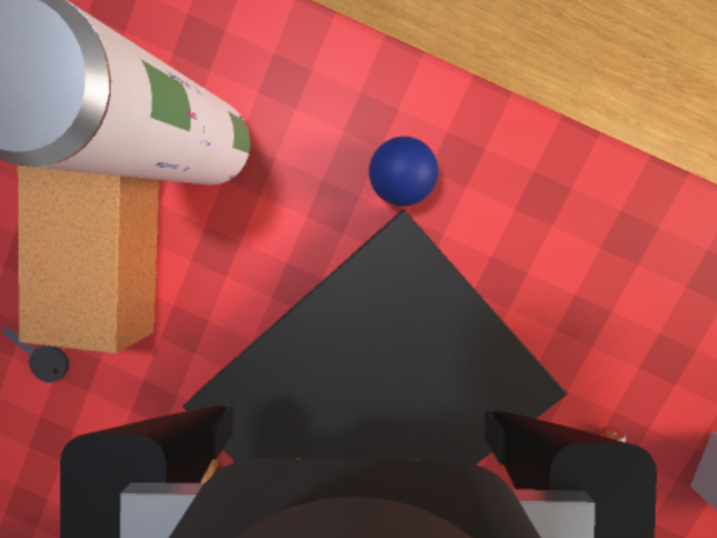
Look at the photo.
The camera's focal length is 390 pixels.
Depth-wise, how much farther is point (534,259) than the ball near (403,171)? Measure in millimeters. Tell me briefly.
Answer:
Depth-wise, point (534,259) exceeds the ball near (403,171) by 43 millimeters.
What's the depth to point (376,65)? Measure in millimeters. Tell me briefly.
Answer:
Seen from the camera, point (376,65) lies at a depth of 228 millimeters.
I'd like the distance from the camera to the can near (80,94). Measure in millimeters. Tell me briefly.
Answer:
Measured from the camera, the can near (80,94) is 111 millimeters away.
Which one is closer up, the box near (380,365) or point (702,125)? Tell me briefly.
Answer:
Of the box near (380,365) and point (702,125), the camera is closer to the box near (380,365).
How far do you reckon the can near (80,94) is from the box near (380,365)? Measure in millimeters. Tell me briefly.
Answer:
A string stretched from the can near (80,94) to the box near (380,365) would measure 193 millimeters.
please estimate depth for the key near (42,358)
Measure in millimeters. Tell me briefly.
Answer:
The key near (42,358) has a depth from the camera of 272 millimeters.
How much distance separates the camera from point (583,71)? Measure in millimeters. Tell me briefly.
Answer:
From the lens, point (583,71) is about 913 millimeters away.
